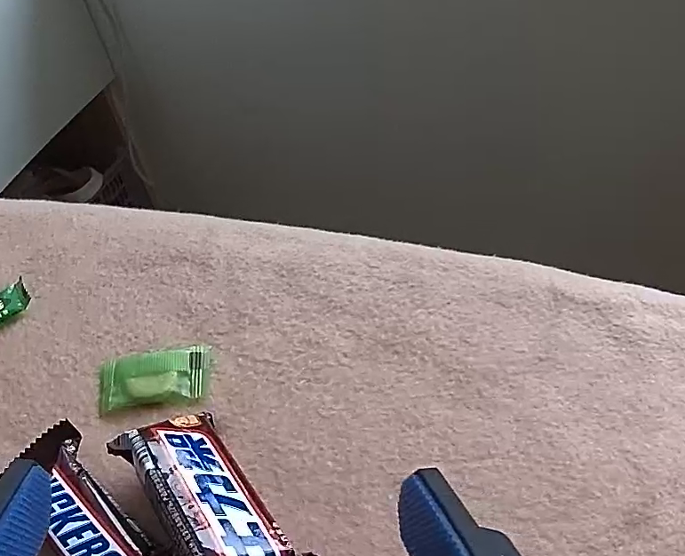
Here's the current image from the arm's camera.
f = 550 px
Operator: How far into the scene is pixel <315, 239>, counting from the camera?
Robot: Around 246 millimetres.
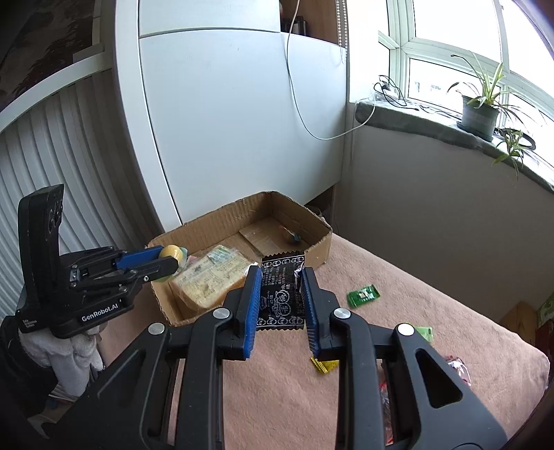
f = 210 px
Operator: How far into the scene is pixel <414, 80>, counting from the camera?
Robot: Around 918 millimetres.
